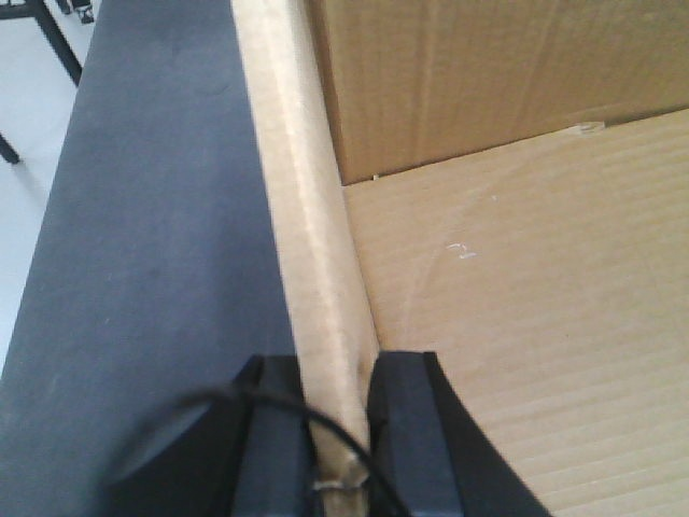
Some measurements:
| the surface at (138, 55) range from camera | 78.1 cm |
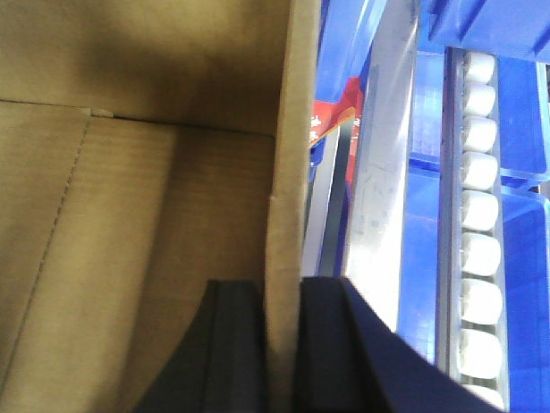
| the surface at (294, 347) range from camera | 9.1 cm |
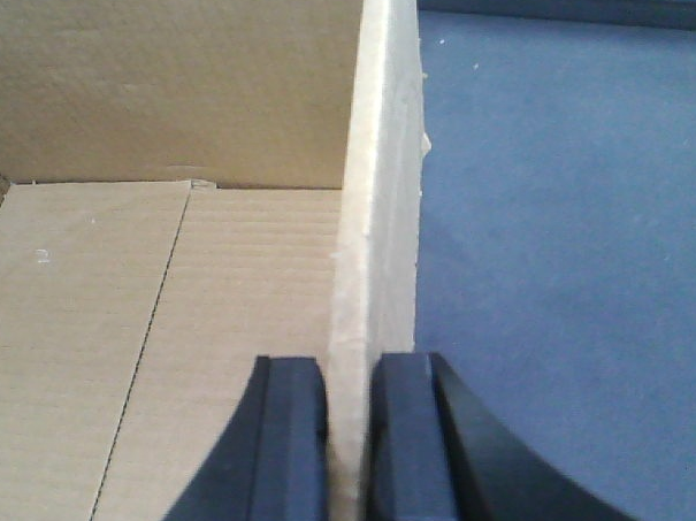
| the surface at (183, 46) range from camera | 25.5 cm |
